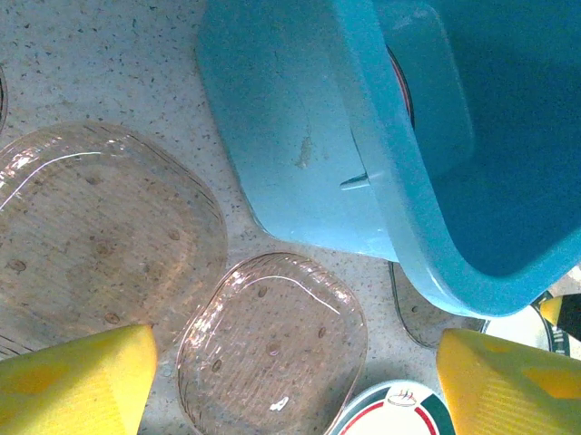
- does the gripper need to shift left to line up with the smoky plate located at <273, 336>
(yes/no)
- Yes
- What planar move lines the claw up with the bin located at <300, 154>, no forward motion?
- 0.001 m right, 0.025 m up
- Tell me the along-axis distance from the gripper's tips to the bin located at <300, 154>.
- 0.091 m
- how far forward along the approach axis is the smoky plate located at <273, 336> relative to the finger tips
- 0.137 m
